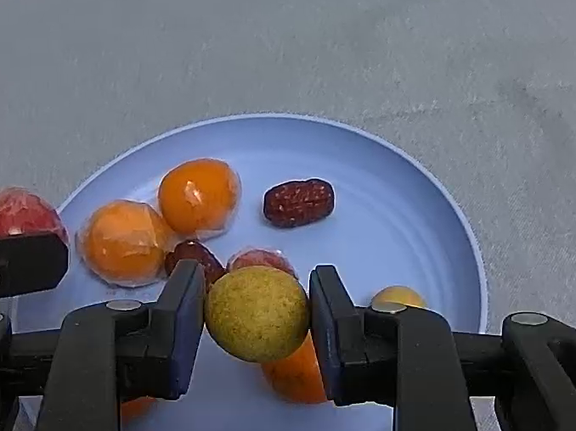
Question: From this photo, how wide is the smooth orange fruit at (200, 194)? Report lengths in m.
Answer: 0.037 m

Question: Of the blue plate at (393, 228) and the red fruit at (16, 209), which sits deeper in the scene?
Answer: the blue plate

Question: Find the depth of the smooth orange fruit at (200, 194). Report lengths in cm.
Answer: 28.8 cm

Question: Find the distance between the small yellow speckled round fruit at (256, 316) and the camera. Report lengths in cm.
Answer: 12.2 cm

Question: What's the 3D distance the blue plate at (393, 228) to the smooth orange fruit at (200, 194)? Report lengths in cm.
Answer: 9.0 cm

